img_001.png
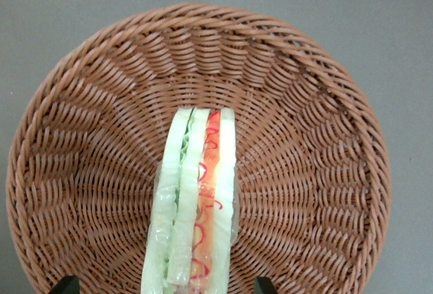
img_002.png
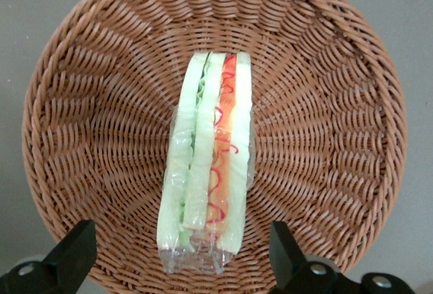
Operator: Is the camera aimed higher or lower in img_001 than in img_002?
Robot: Higher
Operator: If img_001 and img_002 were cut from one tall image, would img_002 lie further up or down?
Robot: Down
